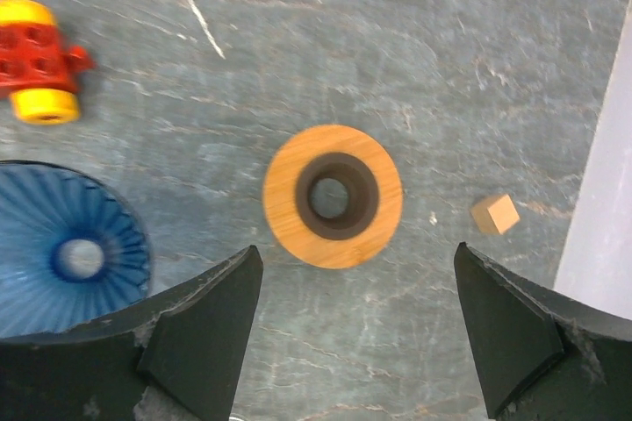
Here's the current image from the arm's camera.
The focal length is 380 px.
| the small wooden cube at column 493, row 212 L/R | right |
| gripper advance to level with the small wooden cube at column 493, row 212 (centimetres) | 11.3 |
